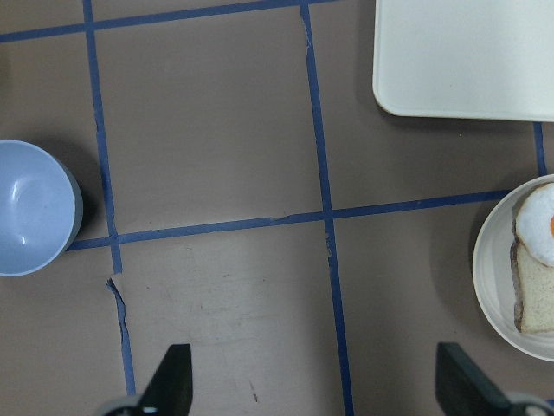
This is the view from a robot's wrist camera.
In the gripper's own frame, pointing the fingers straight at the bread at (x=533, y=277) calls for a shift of 0.254 m to the right and 0.044 m down.
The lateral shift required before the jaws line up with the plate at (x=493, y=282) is 0.219 m to the right.
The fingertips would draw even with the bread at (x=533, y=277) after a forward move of 0.262 m.
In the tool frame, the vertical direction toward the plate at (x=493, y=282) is down.
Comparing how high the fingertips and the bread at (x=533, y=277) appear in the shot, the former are lower.
